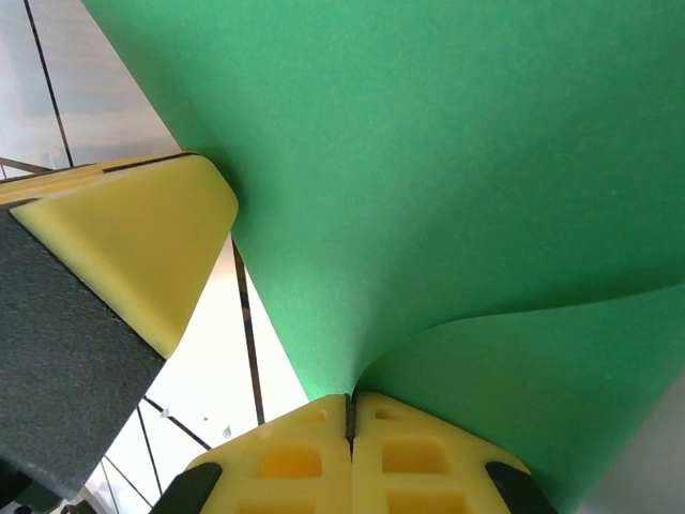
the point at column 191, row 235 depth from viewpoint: 8.4 centimeters
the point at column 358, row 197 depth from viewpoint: 7.7 centimeters
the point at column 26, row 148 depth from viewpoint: 19.1 centimeters
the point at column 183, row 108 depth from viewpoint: 10.3 centimeters
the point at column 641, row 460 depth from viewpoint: 6.2 centimeters
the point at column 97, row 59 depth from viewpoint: 12.4 centimeters
